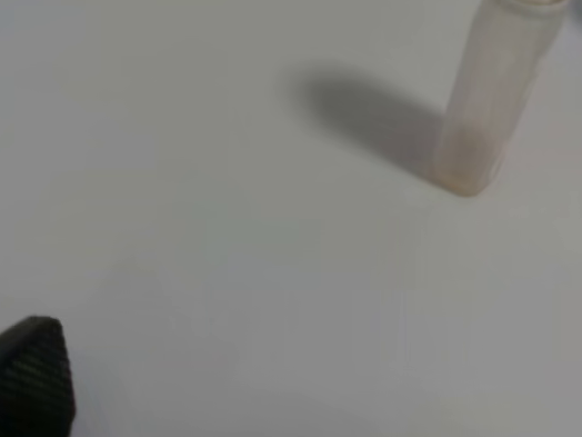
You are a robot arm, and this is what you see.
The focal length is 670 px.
Input: For the log: distance between the surface at column 499, row 40 and the surface at column 241, row 289 (mm)? Roughly is fine.
Output: 188 mm
Input: Nearer to camera: the surface at column 295, row 107, or the surface at column 44, row 234?
Output: The surface at column 44, row 234
Input: From where this photo was taken, how far away is the surface at column 241, row 289 (mm)? Roughly is fine.
Output: 379 mm
Input: which is nearer, the surface at column 83, row 209 or the surface at column 499, row 40
Output: The surface at column 499, row 40
